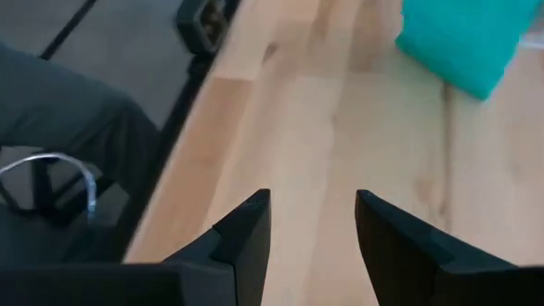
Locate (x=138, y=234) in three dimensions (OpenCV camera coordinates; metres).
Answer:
(-0.107, 0.065, 0.248)

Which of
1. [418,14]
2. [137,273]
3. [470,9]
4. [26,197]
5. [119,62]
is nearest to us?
[137,273]

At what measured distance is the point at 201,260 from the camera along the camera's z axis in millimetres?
61

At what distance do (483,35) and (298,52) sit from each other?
6.49 inches

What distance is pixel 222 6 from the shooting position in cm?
36.0

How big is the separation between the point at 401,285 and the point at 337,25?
310mm

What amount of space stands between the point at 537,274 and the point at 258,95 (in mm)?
273

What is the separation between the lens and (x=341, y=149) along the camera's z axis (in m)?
0.25

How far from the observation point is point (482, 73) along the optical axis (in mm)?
239

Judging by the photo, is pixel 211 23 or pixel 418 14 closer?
pixel 418 14

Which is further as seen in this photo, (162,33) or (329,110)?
(162,33)

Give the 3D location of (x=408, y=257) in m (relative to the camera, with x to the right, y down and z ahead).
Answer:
(0.031, 0.024, 0.068)

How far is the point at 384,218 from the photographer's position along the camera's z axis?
8.0 cm

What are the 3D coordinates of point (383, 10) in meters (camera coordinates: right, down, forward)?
(0.124, -0.158, 0.326)

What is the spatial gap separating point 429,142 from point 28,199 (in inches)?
50.40

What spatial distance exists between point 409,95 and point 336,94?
0.07 meters

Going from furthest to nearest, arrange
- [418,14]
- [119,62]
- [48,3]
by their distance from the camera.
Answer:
[48,3] > [119,62] > [418,14]

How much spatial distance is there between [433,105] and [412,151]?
0.173 ft

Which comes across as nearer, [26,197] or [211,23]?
[211,23]

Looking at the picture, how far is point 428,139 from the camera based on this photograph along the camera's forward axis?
24.5 centimetres

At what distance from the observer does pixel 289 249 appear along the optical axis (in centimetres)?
22.3

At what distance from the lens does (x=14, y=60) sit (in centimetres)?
52.6

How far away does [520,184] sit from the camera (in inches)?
8.55
